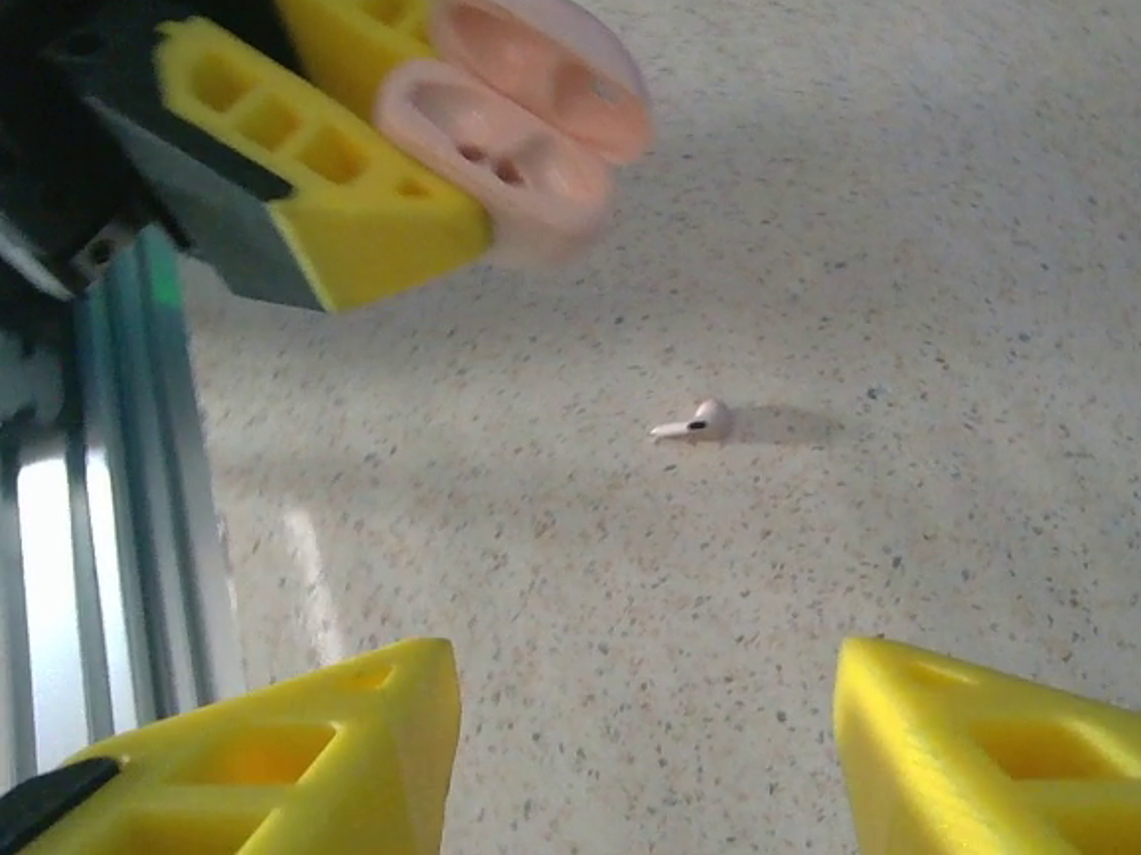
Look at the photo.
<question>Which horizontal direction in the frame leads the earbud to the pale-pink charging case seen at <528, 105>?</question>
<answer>left</answer>
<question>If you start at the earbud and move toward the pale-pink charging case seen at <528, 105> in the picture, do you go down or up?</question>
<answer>up</answer>
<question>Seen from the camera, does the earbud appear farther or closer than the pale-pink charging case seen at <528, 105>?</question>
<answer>farther</answer>
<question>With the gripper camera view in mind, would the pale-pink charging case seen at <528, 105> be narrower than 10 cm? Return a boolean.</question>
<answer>true</answer>
